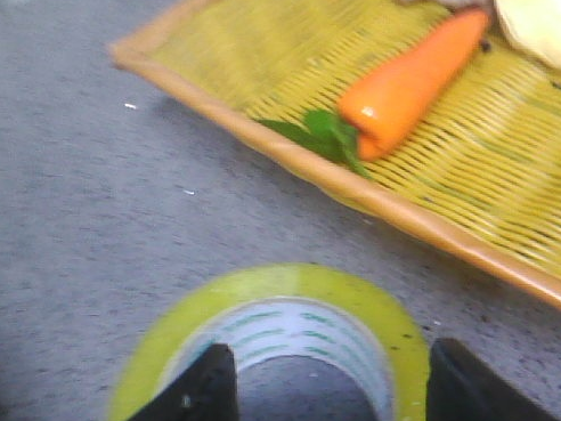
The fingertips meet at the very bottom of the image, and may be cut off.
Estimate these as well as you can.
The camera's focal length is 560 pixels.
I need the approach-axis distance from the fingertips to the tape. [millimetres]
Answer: 97 millimeters
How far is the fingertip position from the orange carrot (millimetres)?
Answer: 204 millimeters
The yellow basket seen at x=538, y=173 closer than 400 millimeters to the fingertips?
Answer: Yes
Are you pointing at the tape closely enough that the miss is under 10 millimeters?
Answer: No
